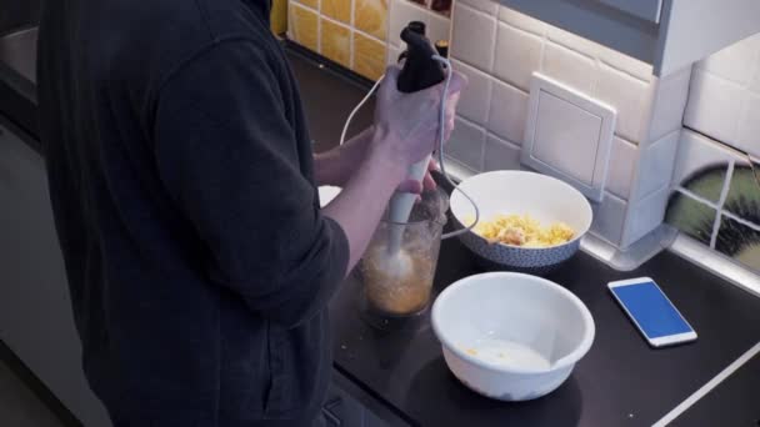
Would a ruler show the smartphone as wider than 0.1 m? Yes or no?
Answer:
no
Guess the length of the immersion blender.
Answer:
0.31 m
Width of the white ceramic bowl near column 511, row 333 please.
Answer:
0.22 m
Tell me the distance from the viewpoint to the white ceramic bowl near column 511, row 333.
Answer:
2.25 m
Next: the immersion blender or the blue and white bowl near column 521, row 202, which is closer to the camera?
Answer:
the immersion blender
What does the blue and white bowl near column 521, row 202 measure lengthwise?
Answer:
0.22 m
